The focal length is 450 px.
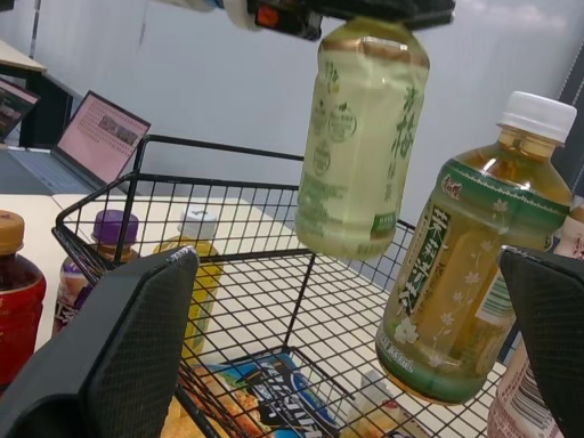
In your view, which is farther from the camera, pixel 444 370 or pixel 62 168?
pixel 62 168

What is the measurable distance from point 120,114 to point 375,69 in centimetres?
114.5

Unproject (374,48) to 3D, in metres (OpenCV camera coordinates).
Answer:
(0.040, -0.083, 0.215)

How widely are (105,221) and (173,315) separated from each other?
254 mm

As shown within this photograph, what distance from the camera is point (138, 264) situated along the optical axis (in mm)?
83

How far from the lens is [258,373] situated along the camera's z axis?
0.351m

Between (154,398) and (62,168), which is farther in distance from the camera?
(62,168)

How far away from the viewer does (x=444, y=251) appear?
0.683 feet

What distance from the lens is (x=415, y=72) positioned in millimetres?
223

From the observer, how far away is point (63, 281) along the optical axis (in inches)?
13.05

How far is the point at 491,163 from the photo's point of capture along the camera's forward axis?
203 mm

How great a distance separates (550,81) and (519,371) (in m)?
0.633

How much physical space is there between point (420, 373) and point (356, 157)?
0.115 metres

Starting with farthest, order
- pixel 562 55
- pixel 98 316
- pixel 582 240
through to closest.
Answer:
1. pixel 562 55
2. pixel 582 240
3. pixel 98 316

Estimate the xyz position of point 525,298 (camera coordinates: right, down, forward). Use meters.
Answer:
(0.049, 0.017, 0.091)

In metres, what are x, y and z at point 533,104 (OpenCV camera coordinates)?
(0.110, -0.052, 0.197)

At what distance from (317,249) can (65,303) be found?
0.660 feet

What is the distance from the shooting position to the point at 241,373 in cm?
34.1

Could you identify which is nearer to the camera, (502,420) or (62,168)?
(502,420)

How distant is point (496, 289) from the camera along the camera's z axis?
0.659 feet

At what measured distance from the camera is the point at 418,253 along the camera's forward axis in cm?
22.1

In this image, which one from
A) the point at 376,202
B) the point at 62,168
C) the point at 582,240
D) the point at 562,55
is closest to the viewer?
the point at 582,240

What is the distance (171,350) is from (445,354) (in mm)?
167
